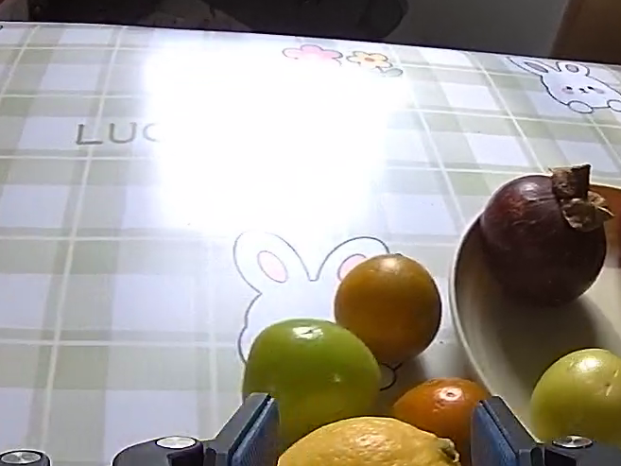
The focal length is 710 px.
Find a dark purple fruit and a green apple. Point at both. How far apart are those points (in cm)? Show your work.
Dark purple fruit: at (543, 245), depth ~ 29.5 cm
Green apple: at (311, 377), depth ~ 23.2 cm
Offset in the image plane ~ 10.3 cm
Depth offset = 29.5 - 23.2 = 6.3 cm
Total distance = sqrt(offset in the image plane**2 + depth offset**2) = sqrt(10.3**2 + 6.3**2) = 12.1 cm
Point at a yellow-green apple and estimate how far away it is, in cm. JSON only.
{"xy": [590, 401], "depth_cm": 24.2}
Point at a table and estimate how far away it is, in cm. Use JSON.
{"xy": [8, 221], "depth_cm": 30.7}
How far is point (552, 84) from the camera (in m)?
0.510
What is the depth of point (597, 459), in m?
0.097
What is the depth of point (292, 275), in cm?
31.8
